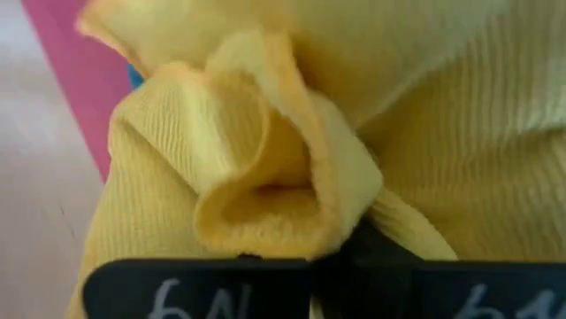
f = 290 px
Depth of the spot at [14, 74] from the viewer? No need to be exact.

Roughly 22 cm.

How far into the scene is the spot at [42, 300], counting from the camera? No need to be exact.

I'd say 24 cm.

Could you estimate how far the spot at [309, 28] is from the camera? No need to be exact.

Close to 10 cm.

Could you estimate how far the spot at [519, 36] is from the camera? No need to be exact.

I'd say 8 cm.

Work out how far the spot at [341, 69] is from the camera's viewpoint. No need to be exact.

Around 10 cm.

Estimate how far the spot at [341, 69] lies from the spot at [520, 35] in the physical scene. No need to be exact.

Straight line: 5 cm.

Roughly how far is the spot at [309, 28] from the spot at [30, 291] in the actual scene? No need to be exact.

Just about 31 cm.

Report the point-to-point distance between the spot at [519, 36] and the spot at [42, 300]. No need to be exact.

About 35 cm.

